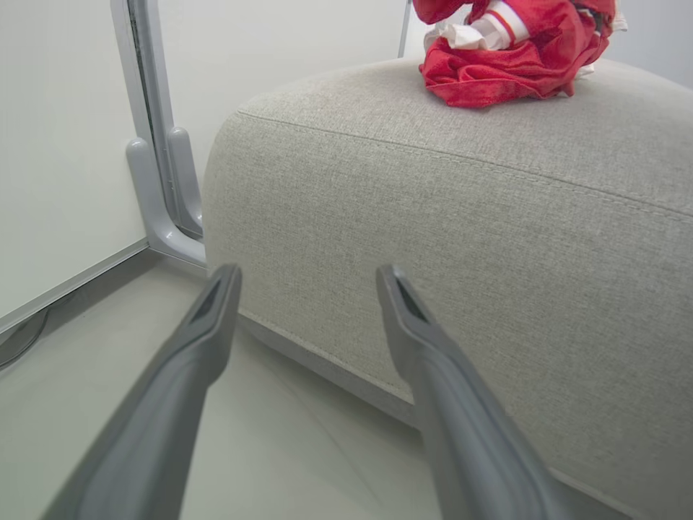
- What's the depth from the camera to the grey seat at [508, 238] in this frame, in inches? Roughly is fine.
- approx. 9 inches
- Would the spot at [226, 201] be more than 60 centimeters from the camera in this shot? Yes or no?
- no
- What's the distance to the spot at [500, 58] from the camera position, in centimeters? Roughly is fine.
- approx. 27 centimeters
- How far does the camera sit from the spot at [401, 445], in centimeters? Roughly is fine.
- approx. 43 centimeters
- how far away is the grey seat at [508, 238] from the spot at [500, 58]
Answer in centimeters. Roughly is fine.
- approx. 15 centimeters
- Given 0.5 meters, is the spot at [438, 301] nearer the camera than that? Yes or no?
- yes
